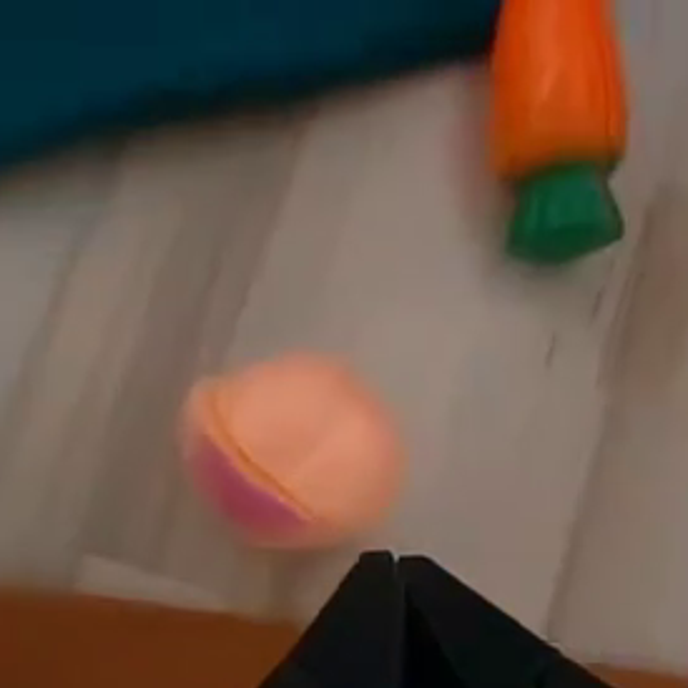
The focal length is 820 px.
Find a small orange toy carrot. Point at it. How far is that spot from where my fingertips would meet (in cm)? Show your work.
Where the fingertips would meet: pixel (399, 602), depth ≈ 11.0 cm
Small orange toy carrot: pixel (556, 53), depth ≈ 22.2 cm
Forward = object depth − fingertip depth = 22.2 − 11.0 = 11.2 cm
Right of the fingertips ≈ 5.4 cm
Down from the fingertips ≈ -13.1 cm
Total distance = √(forward² + right² + down²) = √(11.2² + 5.4² + (-13.1)²) = 18.1 cm
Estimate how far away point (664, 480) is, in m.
0.257
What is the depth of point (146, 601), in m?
0.232
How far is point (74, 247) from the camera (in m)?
0.241
